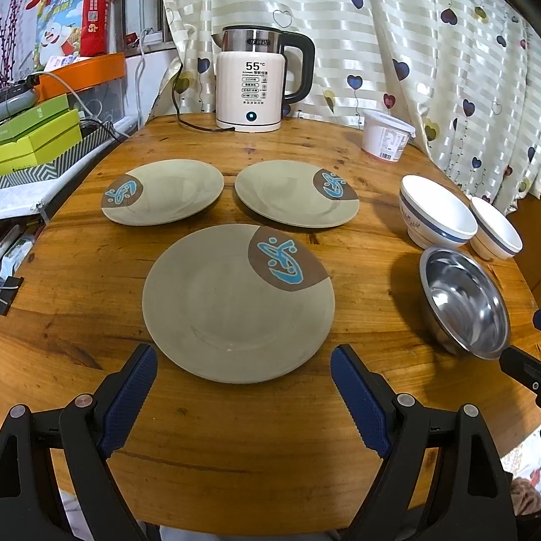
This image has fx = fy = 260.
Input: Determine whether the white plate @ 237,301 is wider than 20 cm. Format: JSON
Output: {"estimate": false}
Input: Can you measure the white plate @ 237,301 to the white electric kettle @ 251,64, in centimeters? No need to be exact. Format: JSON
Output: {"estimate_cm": 45}
